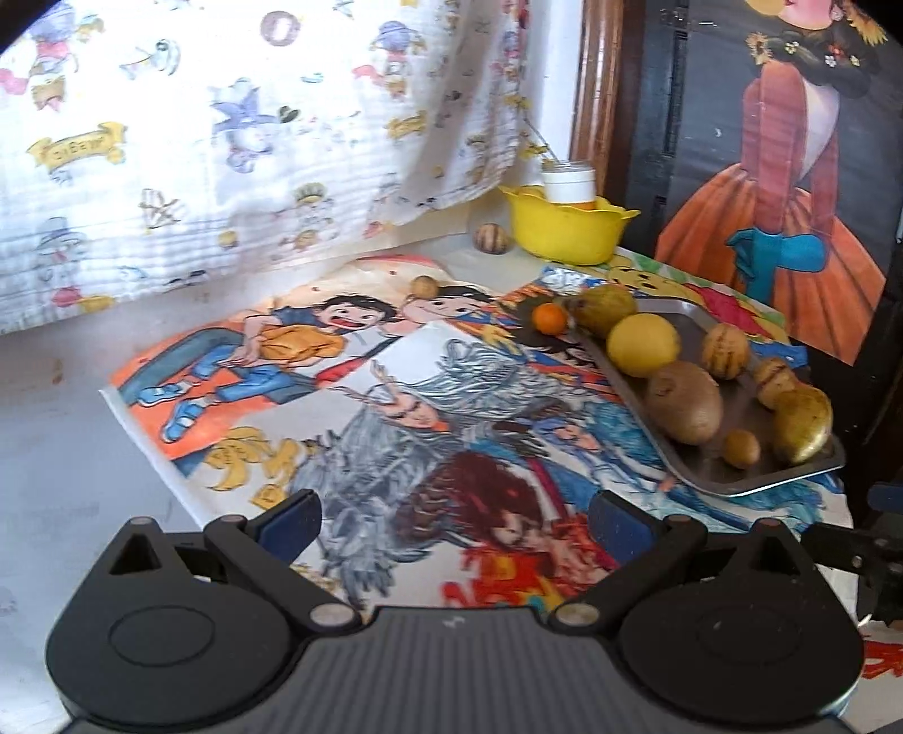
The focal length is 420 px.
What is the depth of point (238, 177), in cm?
24.5
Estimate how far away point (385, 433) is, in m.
0.240
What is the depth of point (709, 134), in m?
0.658
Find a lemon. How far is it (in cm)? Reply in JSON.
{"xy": [643, 344], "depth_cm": 30.5}
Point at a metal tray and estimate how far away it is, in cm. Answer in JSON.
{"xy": [750, 480], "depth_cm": 21.4}
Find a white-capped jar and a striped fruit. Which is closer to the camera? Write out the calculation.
White-capped jar: pixel (569, 182), depth ≈ 53.4 cm
Striped fruit: pixel (493, 237), depth ≈ 60.1 cm
Depths: 53.4 < 60.1
Closer: white-capped jar
